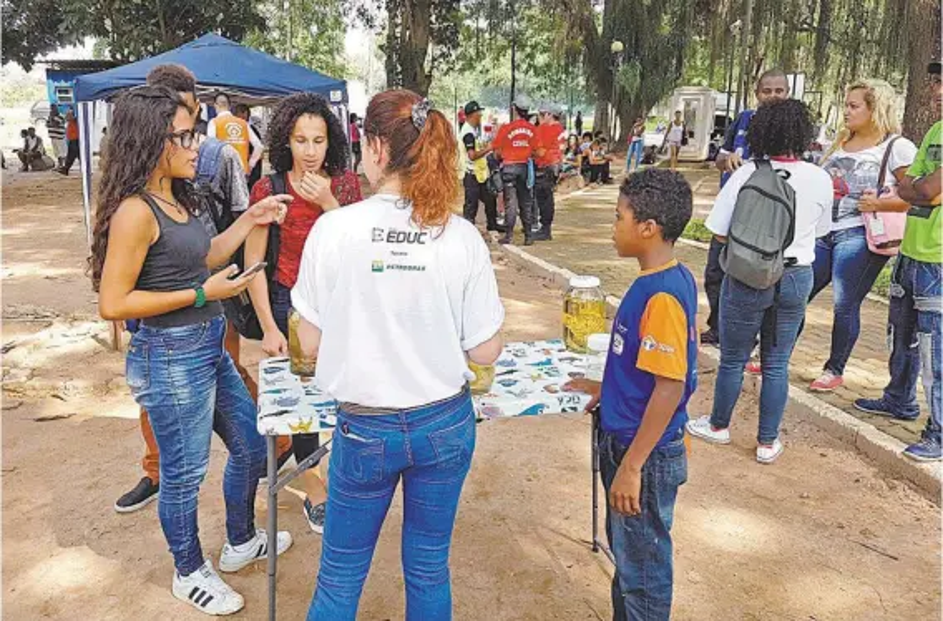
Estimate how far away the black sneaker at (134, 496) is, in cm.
317.8
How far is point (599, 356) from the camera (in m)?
2.48
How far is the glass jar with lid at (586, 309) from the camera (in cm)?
268.4
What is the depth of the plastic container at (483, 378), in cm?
223.0
